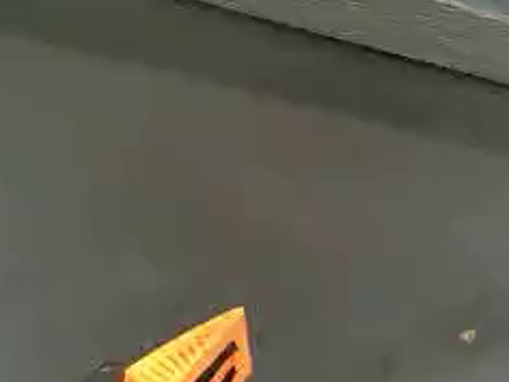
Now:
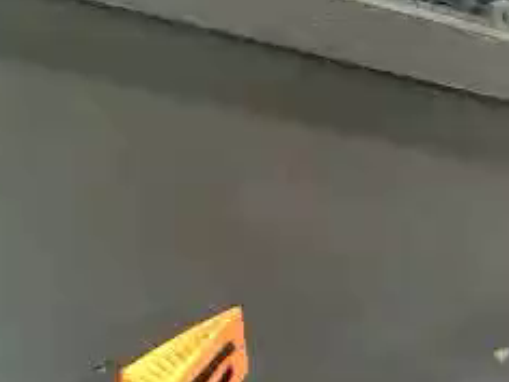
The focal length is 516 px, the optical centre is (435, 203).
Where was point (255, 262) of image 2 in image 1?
[214, 237]
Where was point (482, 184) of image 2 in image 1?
[446, 161]
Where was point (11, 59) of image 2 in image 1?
out of view
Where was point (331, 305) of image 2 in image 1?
[293, 283]
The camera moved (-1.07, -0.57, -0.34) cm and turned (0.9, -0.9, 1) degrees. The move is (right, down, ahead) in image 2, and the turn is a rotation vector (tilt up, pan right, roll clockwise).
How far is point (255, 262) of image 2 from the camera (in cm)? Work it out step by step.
Match in image 1: (214, 237)
Lens distortion: small
Without the rotation = (214, 237) rotated by (-0.9, 0.9, -1) degrees = (224, 249)
Parallax in x = 224 − 255 = -31 px
Pixels from centre = 224 − 435 = -211 px
Depth = (focal length × move right − pixels from centre × move ahead) ÷ parallax = (516 × (-1.07) − (-211) × (-0.34)) ÷ (-31) = (-552.12 − 71.74) ÷ (-31) = -623.86 ÷ (-31) = 20.1 cm
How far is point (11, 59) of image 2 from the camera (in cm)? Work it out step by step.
Match in image 1: out of view, so can't triangulate
Depth ≈ 16.7 cm
